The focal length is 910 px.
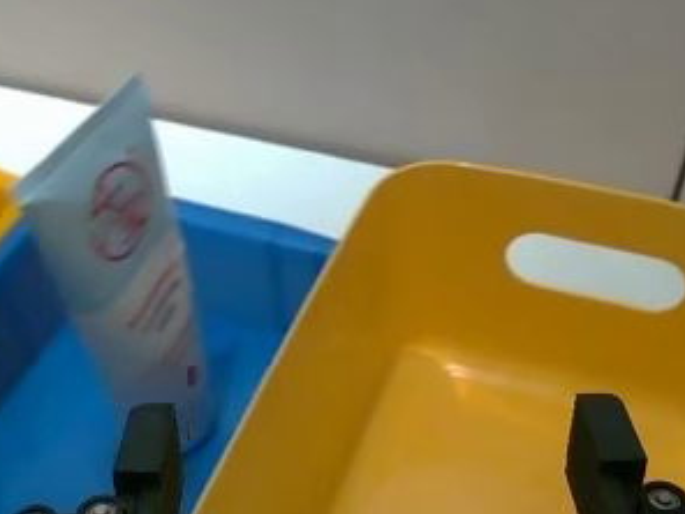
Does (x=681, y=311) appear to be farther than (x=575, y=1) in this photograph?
No

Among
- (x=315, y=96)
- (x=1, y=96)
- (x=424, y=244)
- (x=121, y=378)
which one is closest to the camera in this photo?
(x=121, y=378)

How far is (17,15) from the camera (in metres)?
0.621

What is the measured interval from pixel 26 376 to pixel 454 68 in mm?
289

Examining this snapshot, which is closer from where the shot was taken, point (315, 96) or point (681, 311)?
point (681, 311)

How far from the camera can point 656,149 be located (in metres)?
0.519

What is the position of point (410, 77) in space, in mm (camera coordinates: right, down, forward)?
(40, -104, 540)

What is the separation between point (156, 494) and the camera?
15.4cm

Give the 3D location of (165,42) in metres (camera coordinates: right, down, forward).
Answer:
(-0.113, -0.136, 0.592)

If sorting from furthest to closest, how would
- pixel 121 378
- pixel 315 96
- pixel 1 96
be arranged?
pixel 1 96 → pixel 315 96 → pixel 121 378

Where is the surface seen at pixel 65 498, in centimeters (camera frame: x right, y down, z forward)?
(-13.0, 11.4, 42.0)

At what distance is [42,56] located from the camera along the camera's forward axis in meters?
0.644

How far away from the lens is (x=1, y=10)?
623mm

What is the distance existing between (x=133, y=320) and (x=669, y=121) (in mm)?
312

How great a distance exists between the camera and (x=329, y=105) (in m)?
0.581

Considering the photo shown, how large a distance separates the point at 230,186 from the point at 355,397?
22.1cm

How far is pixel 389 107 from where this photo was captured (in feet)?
1.848

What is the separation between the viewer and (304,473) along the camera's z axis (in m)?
0.370

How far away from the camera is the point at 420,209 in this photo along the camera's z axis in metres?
0.418

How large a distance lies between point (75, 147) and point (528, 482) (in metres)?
0.253

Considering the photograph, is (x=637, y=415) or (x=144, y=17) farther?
(x=144, y=17)

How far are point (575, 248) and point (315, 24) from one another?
200mm

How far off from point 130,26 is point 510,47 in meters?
0.247
